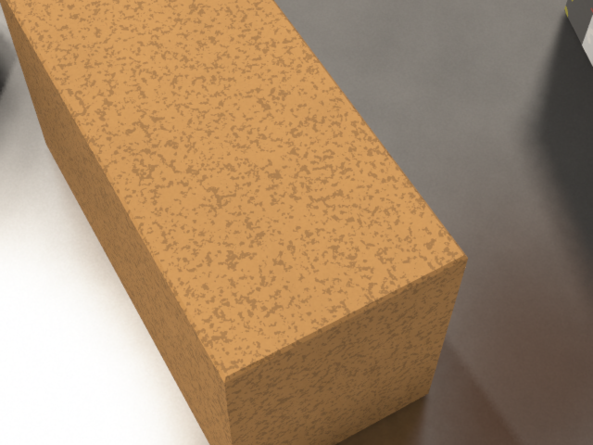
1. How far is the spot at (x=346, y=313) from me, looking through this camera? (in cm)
Roughly 24.0 centimeters.
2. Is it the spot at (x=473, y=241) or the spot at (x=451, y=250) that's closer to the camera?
The spot at (x=451, y=250).
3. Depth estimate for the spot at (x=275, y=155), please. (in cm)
Roughly 26.3 centimeters.
